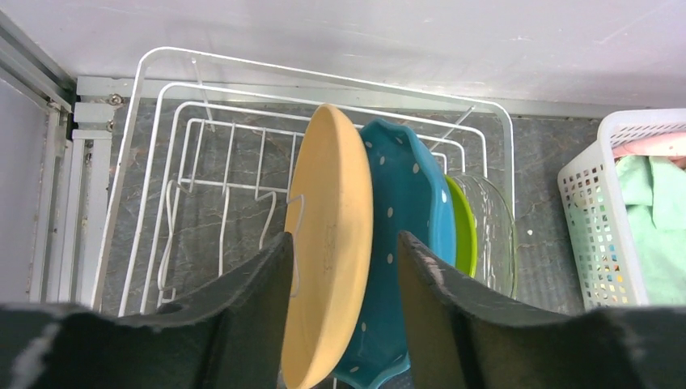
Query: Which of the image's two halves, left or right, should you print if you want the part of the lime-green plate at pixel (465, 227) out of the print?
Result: left
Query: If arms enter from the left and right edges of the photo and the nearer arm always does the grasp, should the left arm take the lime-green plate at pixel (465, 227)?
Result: no
